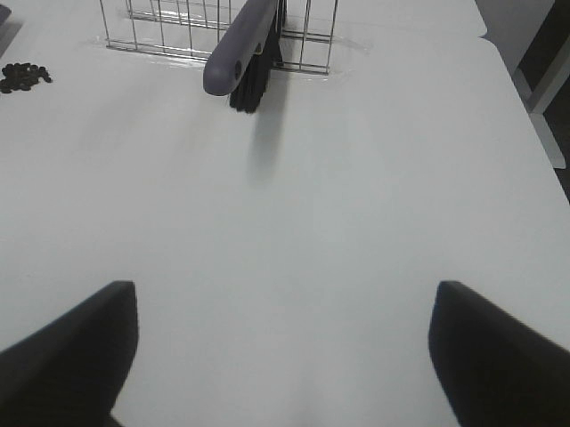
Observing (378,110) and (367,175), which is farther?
(378,110)

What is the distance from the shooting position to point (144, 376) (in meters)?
0.33

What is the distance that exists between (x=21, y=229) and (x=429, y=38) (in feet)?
1.96

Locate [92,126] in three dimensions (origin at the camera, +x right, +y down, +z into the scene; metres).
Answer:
(-0.213, -0.078, 0.495)

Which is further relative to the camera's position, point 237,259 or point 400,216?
point 400,216

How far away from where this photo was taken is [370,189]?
1.529ft

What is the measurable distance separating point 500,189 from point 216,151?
30.9 centimetres

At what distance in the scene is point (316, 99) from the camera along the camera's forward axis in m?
0.56

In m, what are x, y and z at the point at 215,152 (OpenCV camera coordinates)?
(-0.075, -0.049, 0.484)

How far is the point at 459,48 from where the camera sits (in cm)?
66.7

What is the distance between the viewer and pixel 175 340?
0.34 metres

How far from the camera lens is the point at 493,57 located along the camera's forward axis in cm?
65.8

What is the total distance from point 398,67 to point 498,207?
257 millimetres

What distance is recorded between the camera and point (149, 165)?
46.3 centimetres

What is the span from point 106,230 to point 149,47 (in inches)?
11.98

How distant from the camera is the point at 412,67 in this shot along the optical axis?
62.5cm

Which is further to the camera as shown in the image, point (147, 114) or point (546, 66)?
point (546, 66)

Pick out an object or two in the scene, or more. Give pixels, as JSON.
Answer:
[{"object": "wire rack", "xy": [205, 31]}]
